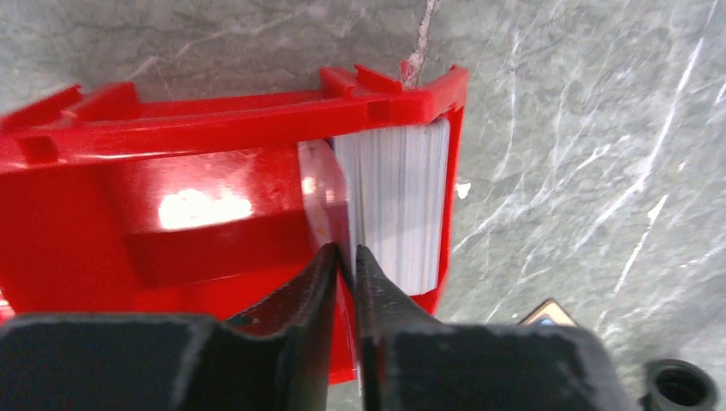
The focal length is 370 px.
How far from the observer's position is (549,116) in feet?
0.721

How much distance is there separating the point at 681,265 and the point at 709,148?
0.118 metres

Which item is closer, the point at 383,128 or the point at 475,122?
the point at 383,128

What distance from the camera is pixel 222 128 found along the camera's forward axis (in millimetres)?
102

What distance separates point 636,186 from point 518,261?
102 millimetres

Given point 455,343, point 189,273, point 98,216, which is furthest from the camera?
point 189,273

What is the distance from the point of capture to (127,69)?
154 millimetres

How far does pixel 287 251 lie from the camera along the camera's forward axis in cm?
21.0

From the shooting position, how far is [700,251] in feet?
1.073

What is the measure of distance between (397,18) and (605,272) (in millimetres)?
269

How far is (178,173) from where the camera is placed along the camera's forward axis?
17.6cm

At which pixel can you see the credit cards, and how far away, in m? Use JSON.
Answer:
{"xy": [402, 206], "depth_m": 0.145}

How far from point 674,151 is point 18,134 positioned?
13.88 inches

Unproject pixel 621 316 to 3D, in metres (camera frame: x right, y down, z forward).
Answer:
(0.242, 0.102, 0.342)

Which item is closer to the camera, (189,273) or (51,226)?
(51,226)

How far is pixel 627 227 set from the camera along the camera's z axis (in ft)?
0.937

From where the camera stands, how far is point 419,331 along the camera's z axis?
3.3 centimetres

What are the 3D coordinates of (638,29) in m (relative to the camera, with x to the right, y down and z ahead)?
(0.158, -0.102, 0.209)
